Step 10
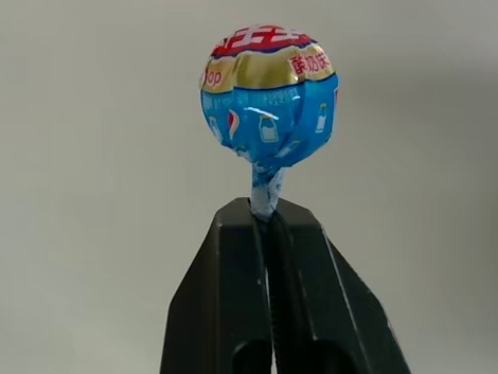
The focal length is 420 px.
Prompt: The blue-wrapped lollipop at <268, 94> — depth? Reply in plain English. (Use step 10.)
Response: The depth is 0.079m.

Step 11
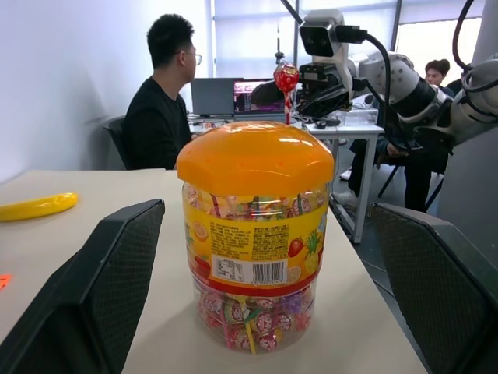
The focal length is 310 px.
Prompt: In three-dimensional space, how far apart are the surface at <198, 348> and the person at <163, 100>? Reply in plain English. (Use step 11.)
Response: 1.002m or so.

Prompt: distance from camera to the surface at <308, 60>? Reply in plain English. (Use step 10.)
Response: It's 0.081m away.

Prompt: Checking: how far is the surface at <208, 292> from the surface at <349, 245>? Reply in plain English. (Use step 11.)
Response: Straight line: 0.273m.

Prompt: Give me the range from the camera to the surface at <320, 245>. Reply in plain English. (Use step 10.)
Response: Maybe 0.075m.

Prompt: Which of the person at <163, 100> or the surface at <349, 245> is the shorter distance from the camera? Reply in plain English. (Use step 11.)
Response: Pretty sure it's the surface at <349, 245>.

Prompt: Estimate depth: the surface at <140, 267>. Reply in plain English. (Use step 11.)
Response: Around 0.080m.

